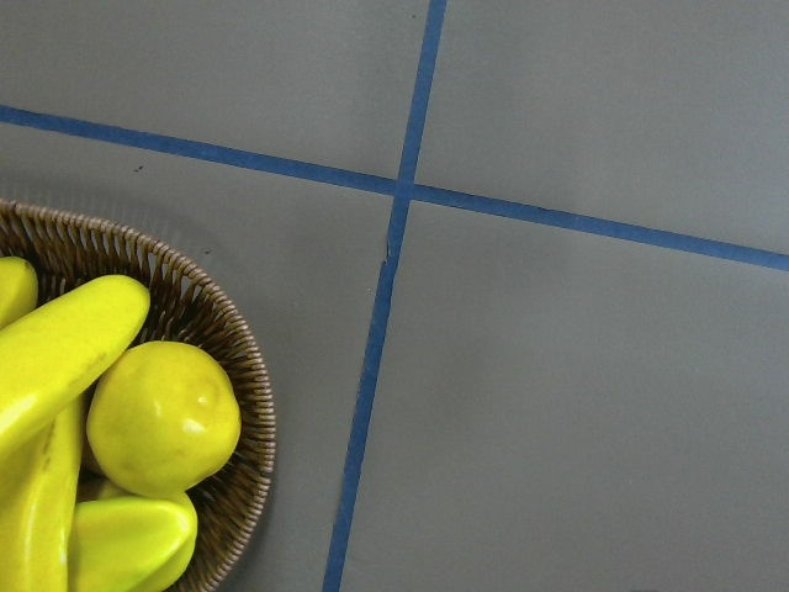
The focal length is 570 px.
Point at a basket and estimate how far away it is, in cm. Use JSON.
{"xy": [72, 249], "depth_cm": 31.2}
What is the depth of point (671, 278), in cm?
35.7
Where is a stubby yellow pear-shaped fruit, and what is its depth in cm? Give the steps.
Position in the image: (163, 416)
Opposite edges: (133, 348), (190, 486)
Size in the image = √((190 - 133)² + (486 - 348)²) = 149 px
Real size ≈ 7.3 cm
Depth = focal length × real size / size in the image = 570 × 7.3 / 149 = 27.9 cm
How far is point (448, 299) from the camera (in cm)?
34.9
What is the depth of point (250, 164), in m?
0.345
